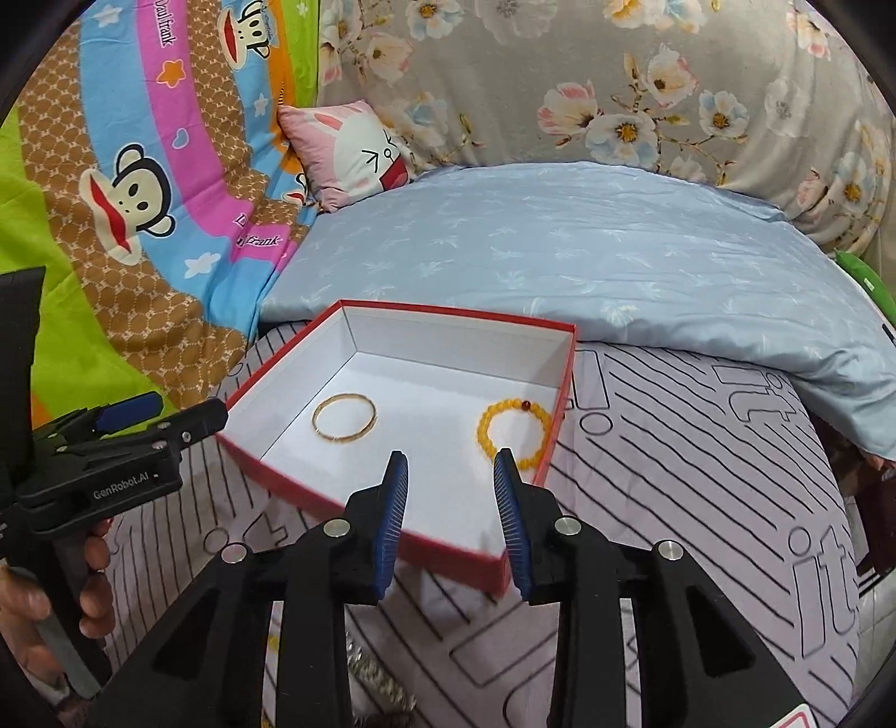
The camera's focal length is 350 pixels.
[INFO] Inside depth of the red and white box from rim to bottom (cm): 6.2 cm
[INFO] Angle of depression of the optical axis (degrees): 39°
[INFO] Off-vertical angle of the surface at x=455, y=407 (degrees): 88°
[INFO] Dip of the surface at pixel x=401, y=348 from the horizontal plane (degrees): 87°
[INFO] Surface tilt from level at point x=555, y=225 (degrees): 1°
